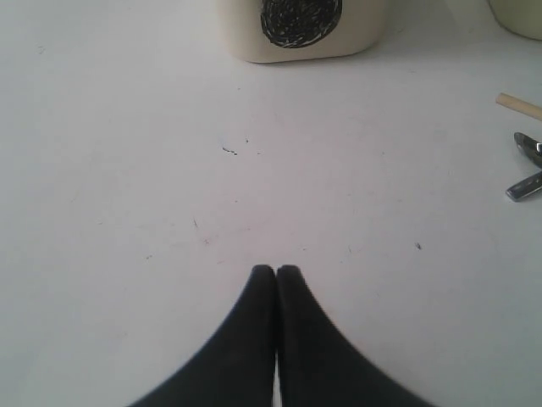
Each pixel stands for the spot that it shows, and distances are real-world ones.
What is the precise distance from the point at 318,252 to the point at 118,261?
120 millimetres

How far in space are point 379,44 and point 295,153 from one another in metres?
0.17

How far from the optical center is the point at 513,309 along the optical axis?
0.728 ft

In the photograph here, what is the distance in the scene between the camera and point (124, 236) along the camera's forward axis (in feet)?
0.87

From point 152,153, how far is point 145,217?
62 millimetres

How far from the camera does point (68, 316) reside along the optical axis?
0.755ft

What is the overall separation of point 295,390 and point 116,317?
19.1cm

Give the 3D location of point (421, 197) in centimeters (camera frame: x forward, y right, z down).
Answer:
(27.7, 10.0, 0.8)

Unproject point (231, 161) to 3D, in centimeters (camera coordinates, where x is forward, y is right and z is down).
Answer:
(30.7, -2.8, -1.7)

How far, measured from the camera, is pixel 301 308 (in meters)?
0.09

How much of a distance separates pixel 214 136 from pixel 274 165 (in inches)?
2.29

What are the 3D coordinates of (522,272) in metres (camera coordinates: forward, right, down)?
(0.236, 0.142, 0.049)

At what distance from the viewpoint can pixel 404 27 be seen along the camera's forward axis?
422 mm

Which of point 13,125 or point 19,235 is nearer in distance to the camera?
point 19,235

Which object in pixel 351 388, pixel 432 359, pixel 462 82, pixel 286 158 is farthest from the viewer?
pixel 462 82

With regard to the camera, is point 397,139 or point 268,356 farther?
point 397,139

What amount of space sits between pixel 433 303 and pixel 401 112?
16.5 centimetres

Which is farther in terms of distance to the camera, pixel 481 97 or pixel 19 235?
pixel 481 97

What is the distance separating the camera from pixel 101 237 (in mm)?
265

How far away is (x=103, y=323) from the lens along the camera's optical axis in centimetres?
22.7

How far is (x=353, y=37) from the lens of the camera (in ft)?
1.21

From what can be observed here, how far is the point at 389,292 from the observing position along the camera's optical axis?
0.23m

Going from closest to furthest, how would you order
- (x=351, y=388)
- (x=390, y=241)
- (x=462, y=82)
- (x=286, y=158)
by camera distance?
(x=351, y=388), (x=390, y=241), (x=286, y=158), (x=462, y=82)
